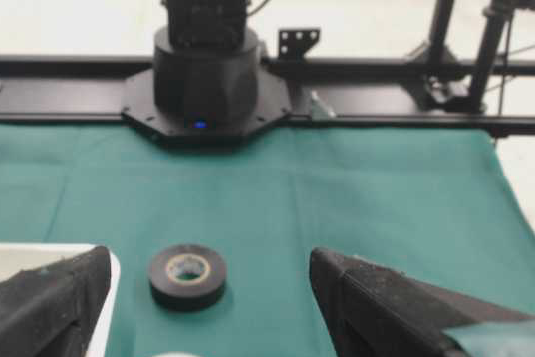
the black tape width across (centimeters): 6.4
